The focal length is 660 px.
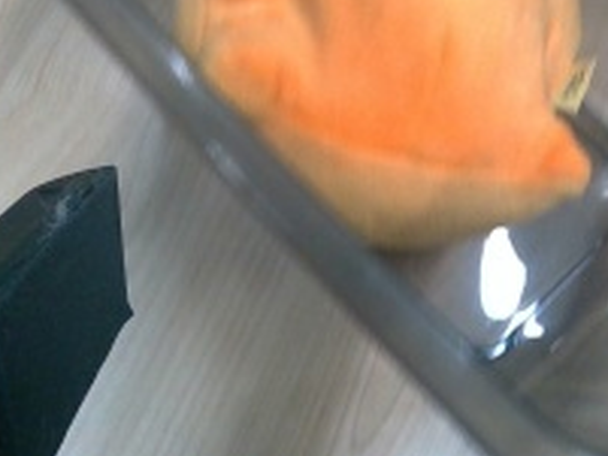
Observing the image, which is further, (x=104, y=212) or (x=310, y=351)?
(x=310, y=351)

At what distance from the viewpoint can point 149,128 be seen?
0.872 ft

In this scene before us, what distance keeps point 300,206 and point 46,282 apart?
0.588 feet

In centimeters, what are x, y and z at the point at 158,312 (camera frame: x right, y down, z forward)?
(-5.4, 3.1, 24.6)

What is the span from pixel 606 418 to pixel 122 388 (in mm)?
171

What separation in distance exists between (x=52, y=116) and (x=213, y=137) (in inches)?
2.66

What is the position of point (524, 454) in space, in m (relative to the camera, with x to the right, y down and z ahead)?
(0.076, 0.078, 0.229)

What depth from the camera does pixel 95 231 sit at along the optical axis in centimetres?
9.2

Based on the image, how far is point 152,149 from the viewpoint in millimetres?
263

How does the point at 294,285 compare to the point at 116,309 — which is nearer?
the point at 116,309

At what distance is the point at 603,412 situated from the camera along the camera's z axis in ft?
0.76

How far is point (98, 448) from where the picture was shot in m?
0.23

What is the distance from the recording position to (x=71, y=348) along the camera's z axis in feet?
0.28

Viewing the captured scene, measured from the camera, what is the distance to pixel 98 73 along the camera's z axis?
0.27 metres

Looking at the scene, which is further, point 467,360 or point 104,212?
point 467,360

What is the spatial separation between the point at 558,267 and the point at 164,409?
0.15 meters

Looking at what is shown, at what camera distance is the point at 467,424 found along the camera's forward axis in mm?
232
